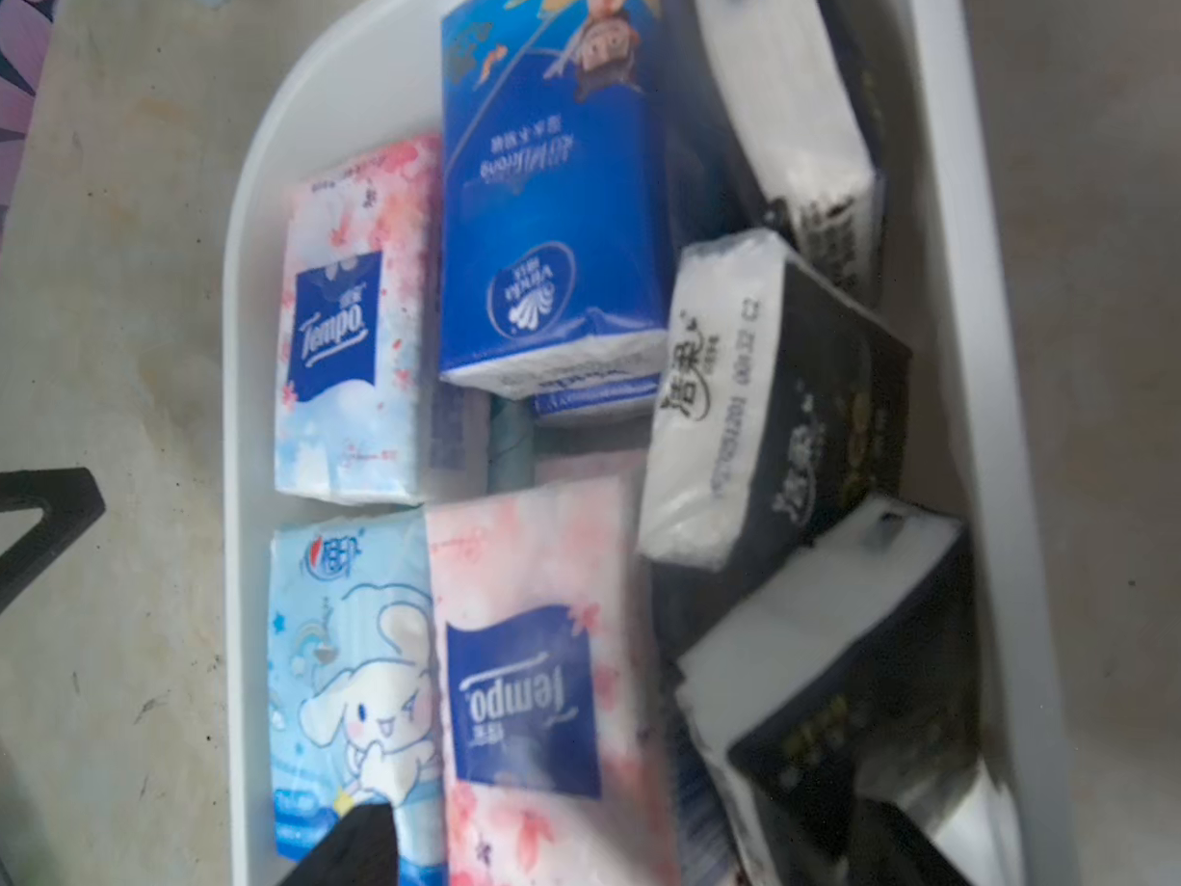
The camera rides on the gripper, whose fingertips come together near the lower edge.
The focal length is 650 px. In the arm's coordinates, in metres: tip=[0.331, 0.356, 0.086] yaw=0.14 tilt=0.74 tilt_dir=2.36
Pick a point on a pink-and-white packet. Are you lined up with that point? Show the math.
Pink-and-white packet: at (539, 698)
Going straight down, the gripper lands at: (622, 823)
Offset right in the image ≈ -0.015 m
Offset up in the image ≈ 0.017 m
Image right, in the arm's axes = (cos(yaw), sin(yaw)) = (cos(0.14), sin(0.14)) = (0.990, 0.140)
Image up, in the arm's axes = (-sin(yaw), cos(yaw)) = (-0.140, 0.990)
Move = offset right · image right + offset up · image up = -0.015 · (0.990, 0.140) + 0.017 · (-0.140, 0.990) = (-0.017, 0.015) m
Target = tip + move = (0.331, 0.356) + (-0.017, 0.015) = (0.314, 0.371) m
Length of the move = √((-0.017)² + 0.015²) = 0.023 m
Lined up (within 0.02 m)? 0.023 ≥ 0.02, so no
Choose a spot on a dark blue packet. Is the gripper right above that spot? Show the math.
Dark blue packet: at (548, 206)
Going straight down, the gripper lands at: (622, 823)
Offset right in the image ≈ -0.012 m
Offset up in the image ≈ 0.096 m
Image right, in the arm's axes = (cos(yaw), sin(yaw)) = (cos(0.14), sin(0.14)) = (0.990, 0.140)
Image up, in the arm's axes = (-sin(yaw), cos(yaw)) = (-0.140, 0.990)
Move = offset right · image right + offset up · image up = -0.012 · (0.990, 0.140) + 0.096 · (-0.140, 0.990) = (-0.025, 0.093) m
Target = tip + move = (0.331, 0.356) + (-0.025, 0.093) = (0.306, 0.449) m
Length of the move = √((-0.025)² + 0.093²) = 0.096 m
Lined up (within 0.02 m)? 0.096 ≥ 0.02, so no
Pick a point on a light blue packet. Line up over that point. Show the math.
Light blue packet: at (340, 688)
Going straight down, the gripper lands at: (622, 823)
Offset right in the image ≈ -0.064 m
Offset up in the image ≈ 0.013 m
Image right, in the arm's axes = (cos(yaw), sin(yaw)) = (cos(0.14), sin(0.14)) = (0.990, 0.140)
Image up, in the arm's axes = (-sin(yaw), cos(yaw)) = (-0.140, 0.990)
Move = offset right · image right + offset up · image up = -0.064 · (0.990, 0.140) + 0.013 · (-0.140, 0.990) = (-0.065, 0.004) m
Target = tip + move = (0.331, 0.356) + (-0.065, 0.004) = (0.266, 0.360) m
Length of the move = √((-0.065)² + 0.004²) = 0.065 m
Lined up already (within 0.02 m)? 0.065 ≥ 0.02, so no
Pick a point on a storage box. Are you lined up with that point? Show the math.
Storage box: at (250, 409)
Going straight down, the gripper lands at: (622, 823)
Offset right in the image ≈ -0.096 m
Offset up in the image ≈ 0.070 m
Image right, in the arm's axes = (cos(yaw), sin(yaw)) = (cos(0.14), sin(0.14)) = (0.990, 0.140)
Image up, in the arm's axes = (-sin(yaw), cos(yaw)) = (-0.140, 0.990)
Move = offset right · image right + offset up · image up = -0.096 · (0.990, 0.140) + 0.070 · (-0.140, 0.990) = (-0.105, 0.056) m
Target = tip + move = (0.331, 0.356) + (-0.105, 0.056) = (0.226, 0.412) m
Length of the move = √((-0.105)² + 0.056²) = 0.119 m
Lined up (within 0.02 m)? 0.119 ≥ 0.02, so no
